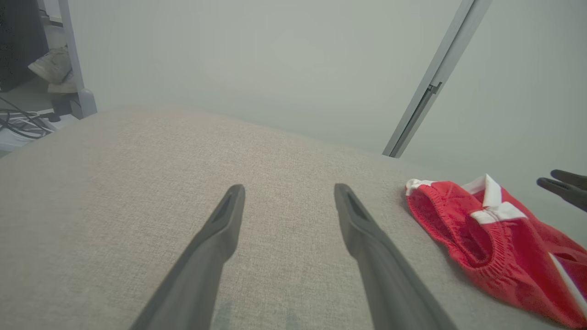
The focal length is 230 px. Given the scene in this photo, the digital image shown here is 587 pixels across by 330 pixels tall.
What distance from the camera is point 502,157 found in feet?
2.47

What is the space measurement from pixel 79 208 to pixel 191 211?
0.310 feet

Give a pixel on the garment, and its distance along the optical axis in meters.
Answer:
(486,238), 0.230 meters

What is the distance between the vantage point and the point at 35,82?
1.09 meters

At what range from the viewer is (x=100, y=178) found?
0.23 meters

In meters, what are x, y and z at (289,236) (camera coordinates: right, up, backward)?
(-0.002, -0.073, -0.217)

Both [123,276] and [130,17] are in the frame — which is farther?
[130,17]

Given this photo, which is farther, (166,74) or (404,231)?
(166,74)

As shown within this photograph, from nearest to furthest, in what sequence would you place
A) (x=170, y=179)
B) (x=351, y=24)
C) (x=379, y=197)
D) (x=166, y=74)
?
(x=170, y=179) < (x=379, y=197) < (x=351, y=24) < (x=166, y=74)

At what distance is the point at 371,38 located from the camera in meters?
0.59

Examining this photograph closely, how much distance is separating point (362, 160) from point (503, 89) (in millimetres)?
591

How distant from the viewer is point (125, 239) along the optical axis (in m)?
0.18

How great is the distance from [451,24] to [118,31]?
34.30 inches

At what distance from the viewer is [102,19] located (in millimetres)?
578

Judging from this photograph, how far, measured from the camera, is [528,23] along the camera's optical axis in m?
0.55

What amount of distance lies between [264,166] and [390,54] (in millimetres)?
518

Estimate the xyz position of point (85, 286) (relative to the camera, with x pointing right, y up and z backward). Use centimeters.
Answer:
(-13.9, -8.6, -14.9)

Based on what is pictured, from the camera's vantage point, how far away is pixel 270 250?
0.20 m
